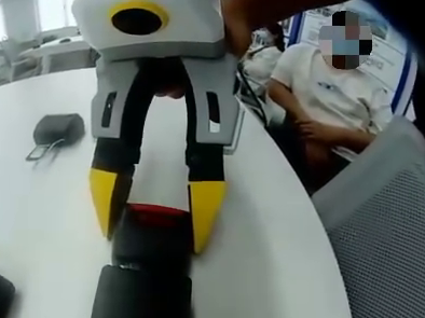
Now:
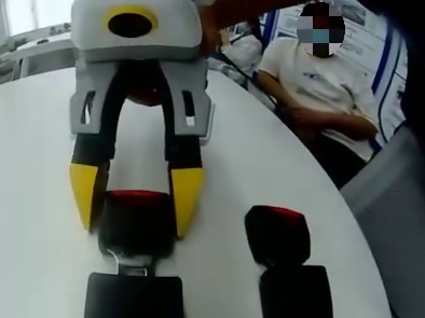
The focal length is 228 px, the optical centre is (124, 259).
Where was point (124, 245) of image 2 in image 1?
moved
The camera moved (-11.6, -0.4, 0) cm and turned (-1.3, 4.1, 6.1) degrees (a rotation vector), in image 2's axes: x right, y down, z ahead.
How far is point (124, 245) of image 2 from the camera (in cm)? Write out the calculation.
In image 1: it moved, so can't triangulate
Depth by eye ≈ 13.9 cm
